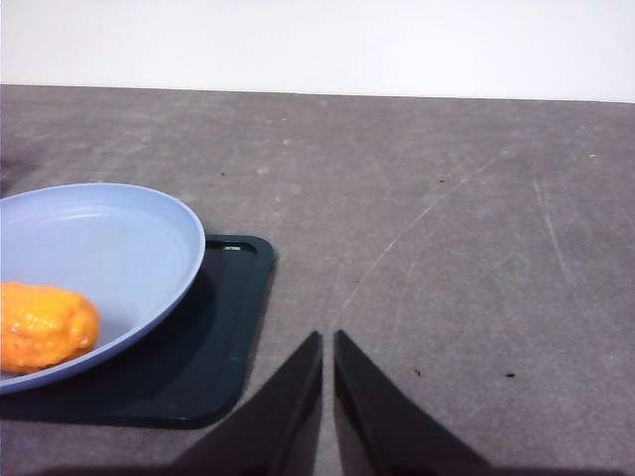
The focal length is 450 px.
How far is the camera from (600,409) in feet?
0.78

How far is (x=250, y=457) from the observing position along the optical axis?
0.219 feet

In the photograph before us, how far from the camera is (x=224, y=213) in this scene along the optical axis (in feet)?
1.30

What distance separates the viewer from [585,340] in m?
0.28

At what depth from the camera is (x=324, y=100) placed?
0.66 meters

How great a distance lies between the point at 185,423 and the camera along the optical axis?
0.22m

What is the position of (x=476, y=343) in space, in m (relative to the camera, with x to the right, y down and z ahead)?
(0.092, 0.066, 0.274)

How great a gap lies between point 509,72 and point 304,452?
2.260 ft

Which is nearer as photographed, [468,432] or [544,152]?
[468,432]

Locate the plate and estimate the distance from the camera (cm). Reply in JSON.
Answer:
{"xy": [119, 249], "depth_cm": 34.4}

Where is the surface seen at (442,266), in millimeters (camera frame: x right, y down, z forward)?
(88, 22, 338)

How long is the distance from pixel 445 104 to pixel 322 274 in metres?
0.43

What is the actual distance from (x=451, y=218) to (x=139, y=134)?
38.5 cm

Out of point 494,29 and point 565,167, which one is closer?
point 565,167

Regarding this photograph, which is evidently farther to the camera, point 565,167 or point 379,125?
point 379,125

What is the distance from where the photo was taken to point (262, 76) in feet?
2.20

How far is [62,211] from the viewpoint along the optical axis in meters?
0.36

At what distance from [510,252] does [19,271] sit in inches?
14.46
